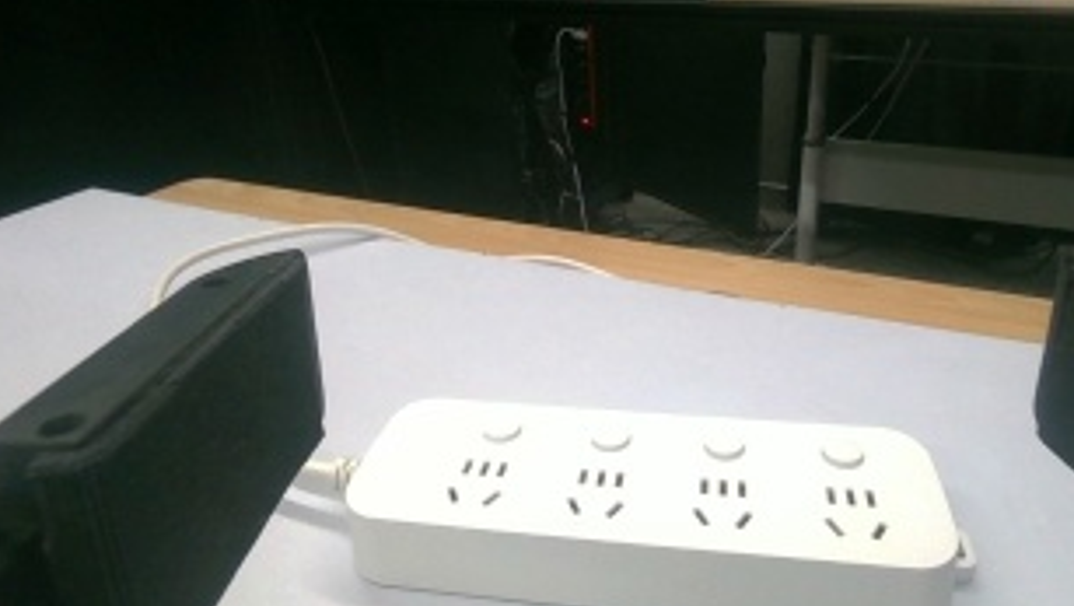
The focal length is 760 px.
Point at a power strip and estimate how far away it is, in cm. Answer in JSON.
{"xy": [764, 523], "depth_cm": 24.3}
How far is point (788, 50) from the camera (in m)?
2.013
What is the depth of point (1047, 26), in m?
0.993
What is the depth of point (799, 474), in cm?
26.5
